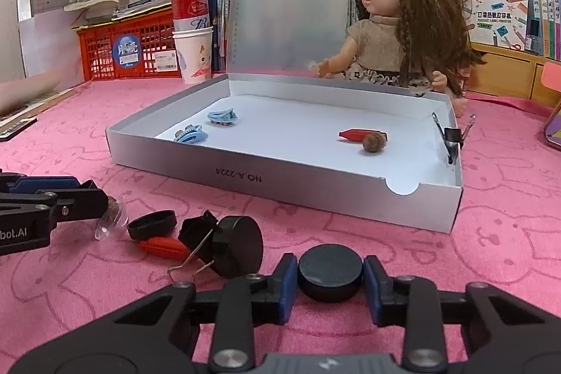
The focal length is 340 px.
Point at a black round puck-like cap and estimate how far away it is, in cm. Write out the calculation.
Location: (330, 272)
Edges: (330, 244), (330, 303)
Apparent size = 303 − 244 = 59 px
Physical size ≈ 2.8 cm
Depth = focal length × physical size / apparent size = 340 × 2.8 / 59 = 16.1 cm
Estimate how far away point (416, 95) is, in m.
0.390
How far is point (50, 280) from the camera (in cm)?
14.9
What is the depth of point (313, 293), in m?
0.147
